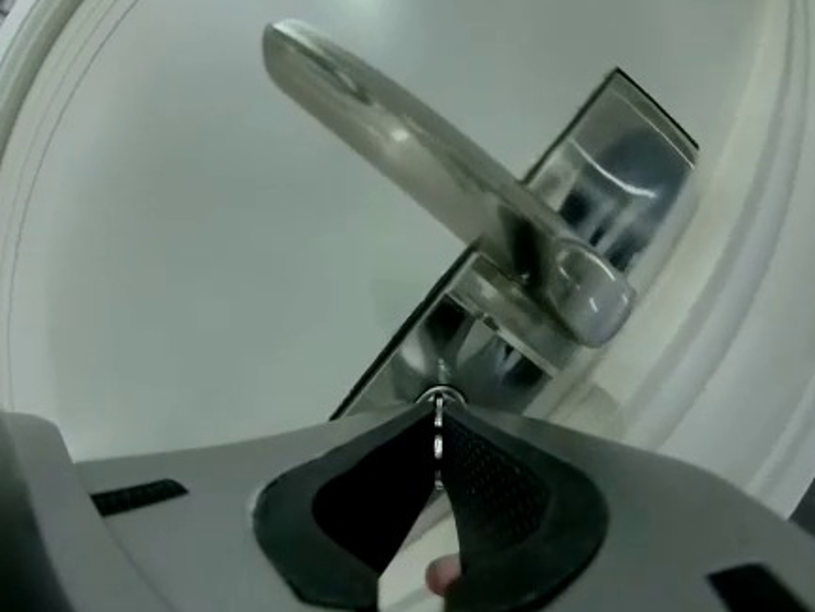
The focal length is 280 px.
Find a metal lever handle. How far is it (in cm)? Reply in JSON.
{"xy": [396, 132], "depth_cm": 6.5}
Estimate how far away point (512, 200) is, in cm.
6.3
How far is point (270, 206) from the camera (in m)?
0.134
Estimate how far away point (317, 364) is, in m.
0.133
